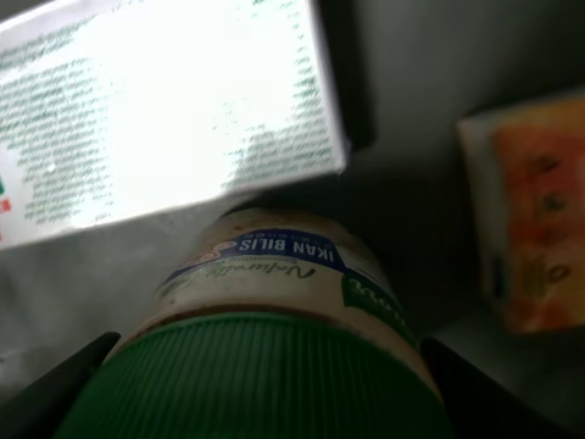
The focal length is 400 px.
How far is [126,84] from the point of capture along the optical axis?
0.276 feet

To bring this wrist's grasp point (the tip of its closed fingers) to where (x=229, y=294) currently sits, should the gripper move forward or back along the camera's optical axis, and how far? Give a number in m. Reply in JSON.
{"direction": "back", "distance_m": 0.029}

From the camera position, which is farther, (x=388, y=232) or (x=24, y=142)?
(x=388, y=232)

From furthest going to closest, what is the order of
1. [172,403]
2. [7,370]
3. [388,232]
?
[7,370]
[388,232]
[172,403]

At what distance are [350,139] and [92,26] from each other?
0.220 ft

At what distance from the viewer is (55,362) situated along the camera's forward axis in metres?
0.138

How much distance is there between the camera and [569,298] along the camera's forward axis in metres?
0.091

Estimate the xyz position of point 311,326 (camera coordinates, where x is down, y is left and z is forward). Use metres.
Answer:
(0.016, -0.003, 0.061)

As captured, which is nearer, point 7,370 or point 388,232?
point 388,232

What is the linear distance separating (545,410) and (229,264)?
0.121 m

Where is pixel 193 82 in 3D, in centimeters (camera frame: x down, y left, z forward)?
(-2.9, 2.1, 8.3)

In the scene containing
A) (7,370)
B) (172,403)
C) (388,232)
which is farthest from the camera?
(7,370)

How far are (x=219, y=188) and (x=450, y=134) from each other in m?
0.063

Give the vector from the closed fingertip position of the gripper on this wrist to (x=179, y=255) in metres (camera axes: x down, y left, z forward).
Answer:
(-0.023, 0.030, 0.027)

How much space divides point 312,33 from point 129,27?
0.124 feet

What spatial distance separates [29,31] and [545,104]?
109 millimetres

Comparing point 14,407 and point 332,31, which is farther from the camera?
point 332,31

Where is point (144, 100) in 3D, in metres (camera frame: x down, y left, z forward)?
(-0.026, 0.033, 0.085)

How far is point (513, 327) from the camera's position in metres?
0.098

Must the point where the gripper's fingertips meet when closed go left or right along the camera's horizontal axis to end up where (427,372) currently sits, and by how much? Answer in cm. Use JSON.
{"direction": "right", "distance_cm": 2.9}

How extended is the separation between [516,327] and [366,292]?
47 mm

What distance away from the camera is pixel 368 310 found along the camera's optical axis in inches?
2.79

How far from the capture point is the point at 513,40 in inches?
3.94

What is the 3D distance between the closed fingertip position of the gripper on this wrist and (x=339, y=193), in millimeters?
49

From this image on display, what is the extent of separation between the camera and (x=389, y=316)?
0.074m

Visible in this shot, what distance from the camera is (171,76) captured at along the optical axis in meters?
0.083

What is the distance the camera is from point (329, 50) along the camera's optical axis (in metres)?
0.102
